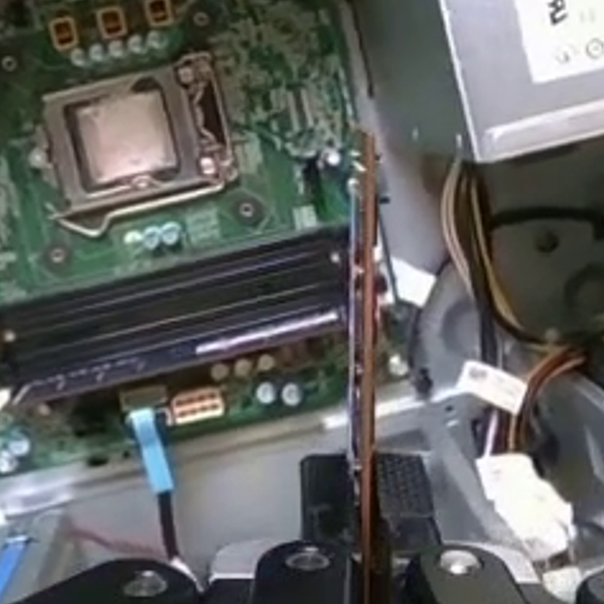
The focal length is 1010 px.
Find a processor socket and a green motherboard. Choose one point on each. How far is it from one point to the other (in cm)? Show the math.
Processor socket: pixel (138, 136), depth ~ 38.1 cm
Green motherboard: pixel (82, 47), depth ~ 38.2 cm
Gap in the image plane ~ 4.0 cm
Depth gap = 38.2 - 38.1 = 0.1 cm
Total distance = sqrt(gap in the image plane**2 + depth gap**2) = sqrt(4.0**2 + 0.1**2) = 4.0 cm
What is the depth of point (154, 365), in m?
0.370
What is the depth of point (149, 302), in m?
0.384
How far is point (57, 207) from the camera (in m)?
0.386
